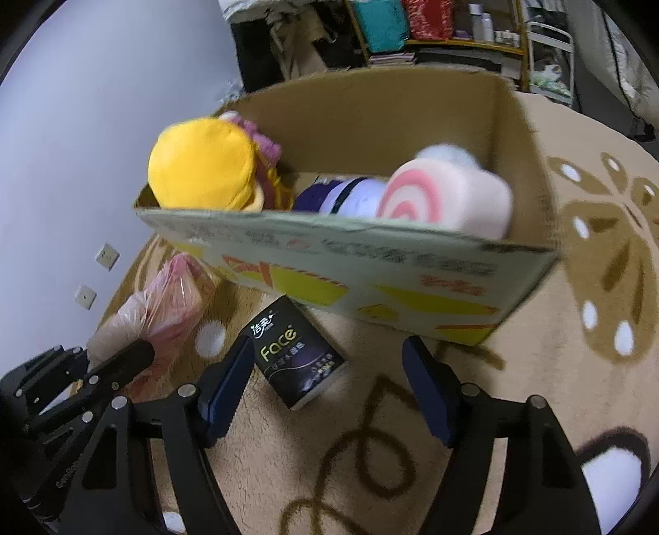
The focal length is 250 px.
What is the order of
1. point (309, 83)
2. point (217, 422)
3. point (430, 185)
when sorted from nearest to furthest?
point (217, 422)
point (430, 185)
point (309, 83)

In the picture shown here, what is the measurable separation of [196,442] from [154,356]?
112 millimetres

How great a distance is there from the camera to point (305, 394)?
0.136 metres

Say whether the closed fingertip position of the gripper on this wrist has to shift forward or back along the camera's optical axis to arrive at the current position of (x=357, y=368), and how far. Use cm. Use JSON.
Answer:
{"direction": "forward", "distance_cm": 2.5}

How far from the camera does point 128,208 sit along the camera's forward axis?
0.793 metres

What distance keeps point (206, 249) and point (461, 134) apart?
7.81 inches

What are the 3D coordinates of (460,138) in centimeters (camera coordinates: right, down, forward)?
(10.0, -10.2, 15.4)

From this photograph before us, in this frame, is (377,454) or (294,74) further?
(294,74)

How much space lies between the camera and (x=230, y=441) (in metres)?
0.147

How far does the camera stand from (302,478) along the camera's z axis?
0.404 ft

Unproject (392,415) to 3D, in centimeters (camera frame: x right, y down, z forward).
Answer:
(3.8, 8.5, 13.2)

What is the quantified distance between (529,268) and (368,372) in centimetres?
11.9

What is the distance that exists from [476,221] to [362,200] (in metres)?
0.079

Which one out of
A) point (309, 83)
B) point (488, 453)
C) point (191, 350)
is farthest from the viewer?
point (191, 350)

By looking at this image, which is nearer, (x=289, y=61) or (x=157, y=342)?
(x=157, y=342)

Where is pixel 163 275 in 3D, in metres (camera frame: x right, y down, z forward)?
(-0.113, 0.002, 0.148)

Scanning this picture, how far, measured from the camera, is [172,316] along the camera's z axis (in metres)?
0.143

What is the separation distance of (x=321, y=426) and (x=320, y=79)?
0.810 ft

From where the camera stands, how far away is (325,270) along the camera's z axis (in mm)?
108

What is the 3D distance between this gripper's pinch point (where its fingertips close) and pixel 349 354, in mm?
38

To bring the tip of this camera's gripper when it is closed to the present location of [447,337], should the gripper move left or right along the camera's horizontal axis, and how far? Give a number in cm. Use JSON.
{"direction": "right", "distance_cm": 6.9}

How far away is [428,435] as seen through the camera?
0.118 m

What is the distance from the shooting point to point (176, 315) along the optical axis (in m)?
0.146

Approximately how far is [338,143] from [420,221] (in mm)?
144

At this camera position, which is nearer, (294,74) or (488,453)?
(488,453)

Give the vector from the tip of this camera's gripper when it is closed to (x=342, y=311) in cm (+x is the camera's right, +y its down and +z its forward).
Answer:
(0.8, -1.1, 3.6)

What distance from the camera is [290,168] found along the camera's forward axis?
0.263m
